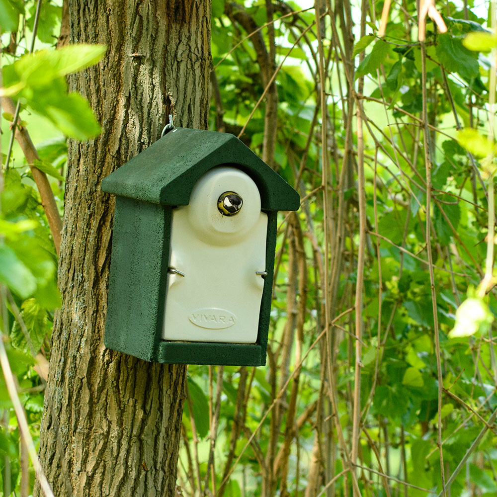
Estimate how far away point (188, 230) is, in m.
3.426
